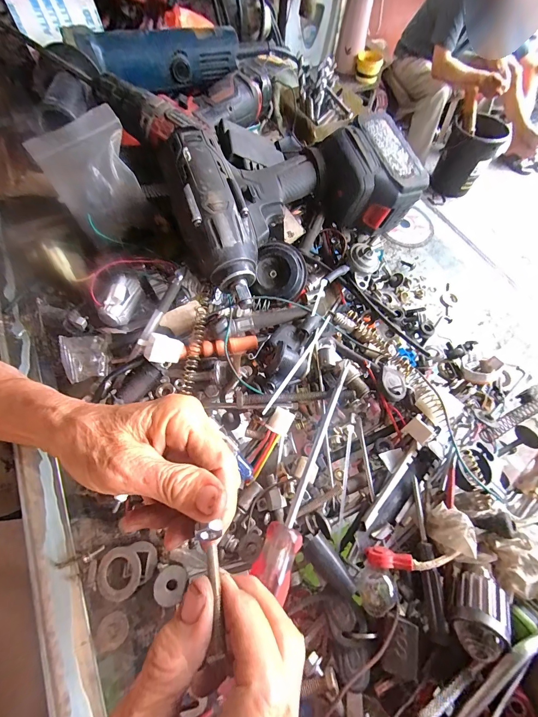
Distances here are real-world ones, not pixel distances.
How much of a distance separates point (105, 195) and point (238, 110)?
21.3 centimetres

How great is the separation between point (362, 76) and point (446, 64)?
0.498 meters

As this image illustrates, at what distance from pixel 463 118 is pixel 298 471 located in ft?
8.848

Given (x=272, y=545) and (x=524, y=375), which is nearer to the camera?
(x=272, y=545)

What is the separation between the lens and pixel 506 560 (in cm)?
19.7

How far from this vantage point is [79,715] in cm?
19.4

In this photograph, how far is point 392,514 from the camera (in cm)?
23.0

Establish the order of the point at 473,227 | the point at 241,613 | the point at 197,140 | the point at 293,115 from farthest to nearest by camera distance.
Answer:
the point at 473,227 → the point at 293,115 → the point at 197,140 → the point at 241,613

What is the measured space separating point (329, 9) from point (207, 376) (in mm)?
2268

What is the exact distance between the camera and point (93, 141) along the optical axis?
322 mm

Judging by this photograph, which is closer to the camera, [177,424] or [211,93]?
[177,424]

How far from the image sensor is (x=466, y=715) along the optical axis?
167mm

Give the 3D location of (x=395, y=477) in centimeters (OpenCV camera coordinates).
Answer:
(9.9, 9.4, 24.0)

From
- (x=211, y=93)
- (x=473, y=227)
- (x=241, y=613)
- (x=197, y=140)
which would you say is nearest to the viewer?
(x=241, y=613)

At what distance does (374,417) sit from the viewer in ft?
0.929

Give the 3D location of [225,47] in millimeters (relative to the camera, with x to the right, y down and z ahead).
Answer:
(-61, -428, 421)

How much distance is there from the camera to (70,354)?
11.26 inches

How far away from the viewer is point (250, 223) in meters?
0.289

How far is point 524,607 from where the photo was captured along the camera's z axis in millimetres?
191

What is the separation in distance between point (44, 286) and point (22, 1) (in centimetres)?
53.0

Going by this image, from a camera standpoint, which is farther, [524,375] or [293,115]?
[293,115]

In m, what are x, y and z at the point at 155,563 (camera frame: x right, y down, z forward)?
(-0.082, 0.150, 0.222)

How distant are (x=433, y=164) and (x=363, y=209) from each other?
2.534 metres
